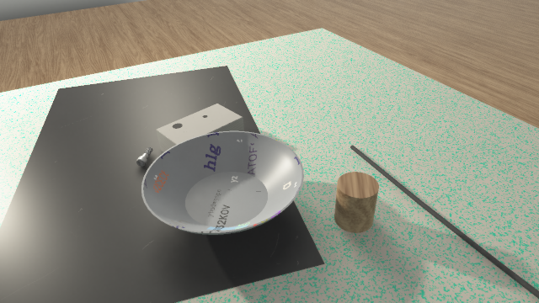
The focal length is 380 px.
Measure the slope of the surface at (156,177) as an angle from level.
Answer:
47°
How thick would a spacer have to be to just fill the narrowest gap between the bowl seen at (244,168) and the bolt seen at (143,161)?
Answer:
47 millimetres
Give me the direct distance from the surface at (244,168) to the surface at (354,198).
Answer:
112 millimetres
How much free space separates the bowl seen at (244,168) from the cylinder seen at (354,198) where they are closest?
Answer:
26 millimetres
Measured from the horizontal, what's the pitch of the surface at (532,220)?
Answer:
0°
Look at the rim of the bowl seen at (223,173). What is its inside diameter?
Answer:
125 millimetres
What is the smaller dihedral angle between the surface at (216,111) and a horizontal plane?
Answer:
0°
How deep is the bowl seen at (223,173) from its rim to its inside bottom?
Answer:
25 millimetres
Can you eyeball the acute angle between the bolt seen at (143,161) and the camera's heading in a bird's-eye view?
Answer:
9°
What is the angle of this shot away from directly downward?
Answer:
55°
